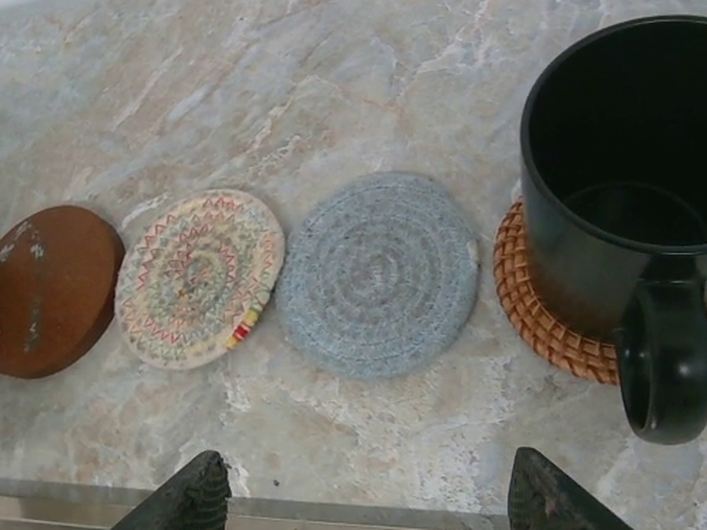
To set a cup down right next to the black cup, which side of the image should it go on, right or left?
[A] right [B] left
[A]
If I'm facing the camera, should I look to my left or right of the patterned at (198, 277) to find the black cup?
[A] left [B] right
[A]
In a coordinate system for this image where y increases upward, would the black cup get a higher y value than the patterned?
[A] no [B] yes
[B]
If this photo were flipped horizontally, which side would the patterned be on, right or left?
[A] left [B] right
[B]
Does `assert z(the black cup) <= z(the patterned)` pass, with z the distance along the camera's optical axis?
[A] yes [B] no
[A]
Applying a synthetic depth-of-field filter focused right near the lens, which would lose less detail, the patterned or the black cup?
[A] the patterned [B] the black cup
[B]
